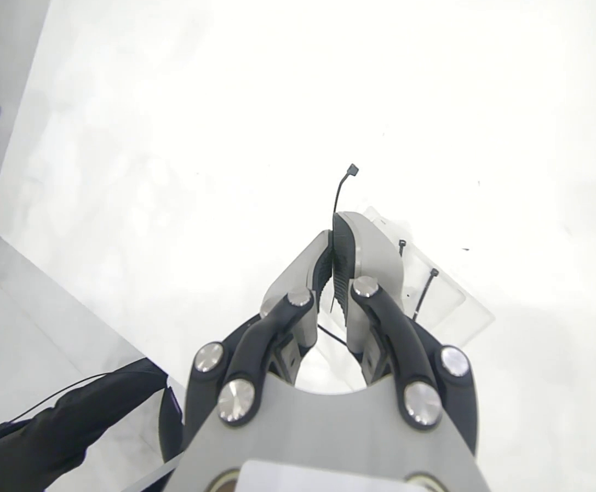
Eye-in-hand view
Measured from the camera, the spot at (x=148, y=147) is 11 inches away.
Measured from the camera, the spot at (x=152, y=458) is 51 inches away.
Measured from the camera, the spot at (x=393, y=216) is 7 inches away.
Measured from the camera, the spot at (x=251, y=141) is 9 inches away.
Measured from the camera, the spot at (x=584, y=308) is 5 inches away.
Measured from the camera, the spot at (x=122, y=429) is 54 inches away.
